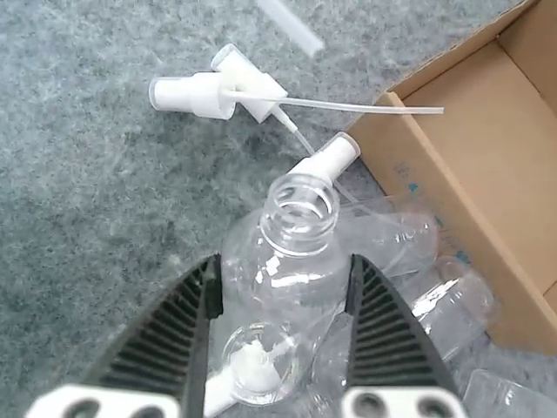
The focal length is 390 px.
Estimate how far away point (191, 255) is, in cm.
20.0
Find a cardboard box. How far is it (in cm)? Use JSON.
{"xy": [480, 160], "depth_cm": 24.8}
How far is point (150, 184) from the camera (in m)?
0.203
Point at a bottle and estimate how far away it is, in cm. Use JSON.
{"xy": [308, 274], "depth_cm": 14.5}
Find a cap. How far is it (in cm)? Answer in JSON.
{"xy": [196, 95], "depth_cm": 19.5}
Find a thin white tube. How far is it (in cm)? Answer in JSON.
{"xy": [238, 96], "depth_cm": 20.1}
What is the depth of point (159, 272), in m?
0.196
